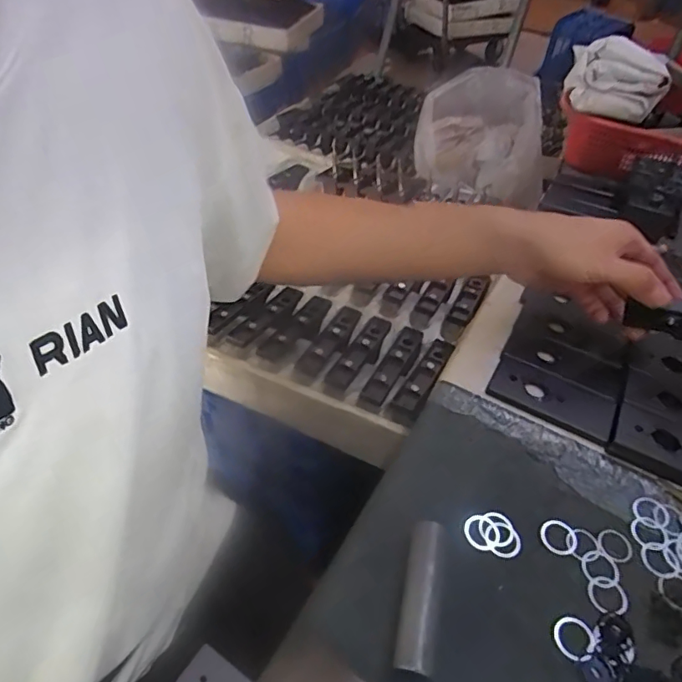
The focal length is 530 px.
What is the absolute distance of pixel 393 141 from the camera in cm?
152.3

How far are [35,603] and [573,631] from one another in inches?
12.91

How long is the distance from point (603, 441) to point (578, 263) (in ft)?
0.50

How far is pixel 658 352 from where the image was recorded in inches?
20.60

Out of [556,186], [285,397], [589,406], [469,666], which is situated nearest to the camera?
[469,666]

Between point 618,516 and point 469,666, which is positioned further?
point 618,516

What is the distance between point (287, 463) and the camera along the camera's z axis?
84.0cm

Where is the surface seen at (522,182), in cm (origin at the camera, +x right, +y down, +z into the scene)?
(41.7, -36.4, 121.7)

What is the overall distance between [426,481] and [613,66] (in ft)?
2.00

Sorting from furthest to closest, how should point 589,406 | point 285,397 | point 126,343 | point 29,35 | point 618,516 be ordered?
1. point 285,397
2. point 589,406
3. point 618,516
4. point 126,343
5. point 29,35

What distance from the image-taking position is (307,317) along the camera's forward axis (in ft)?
2.45

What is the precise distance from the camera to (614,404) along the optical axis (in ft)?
1.54

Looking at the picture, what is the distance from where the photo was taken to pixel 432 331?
0.75m

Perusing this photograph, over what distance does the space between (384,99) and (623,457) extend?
5.028 ft

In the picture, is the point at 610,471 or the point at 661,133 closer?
the point at 610,471

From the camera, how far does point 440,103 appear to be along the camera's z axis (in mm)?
1288

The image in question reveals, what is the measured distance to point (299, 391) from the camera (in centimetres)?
65.6

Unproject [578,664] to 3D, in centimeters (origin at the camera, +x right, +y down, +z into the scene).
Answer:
(15.0, 20.3, 33.6)

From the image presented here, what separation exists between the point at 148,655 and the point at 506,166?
1.17 m

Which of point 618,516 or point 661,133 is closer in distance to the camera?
point 618,516

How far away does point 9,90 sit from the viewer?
0.20 m

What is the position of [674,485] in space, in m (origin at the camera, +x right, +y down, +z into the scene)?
(0.266, 0.115, 0.426)

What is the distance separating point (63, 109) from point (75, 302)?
0.282 feet
